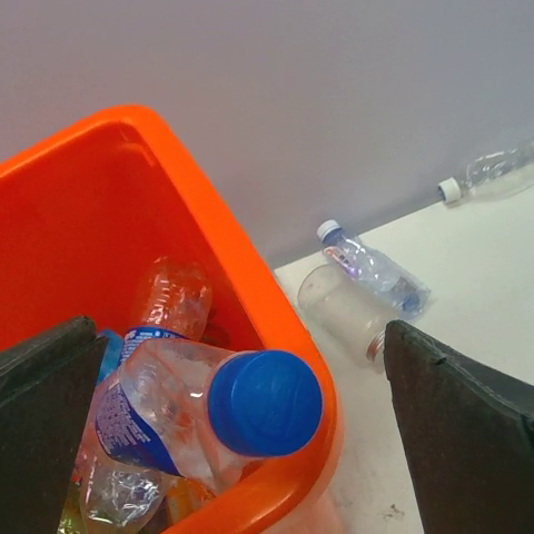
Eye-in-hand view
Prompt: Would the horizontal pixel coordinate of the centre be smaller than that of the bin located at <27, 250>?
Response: no

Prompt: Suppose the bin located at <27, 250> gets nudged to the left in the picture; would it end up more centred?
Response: no

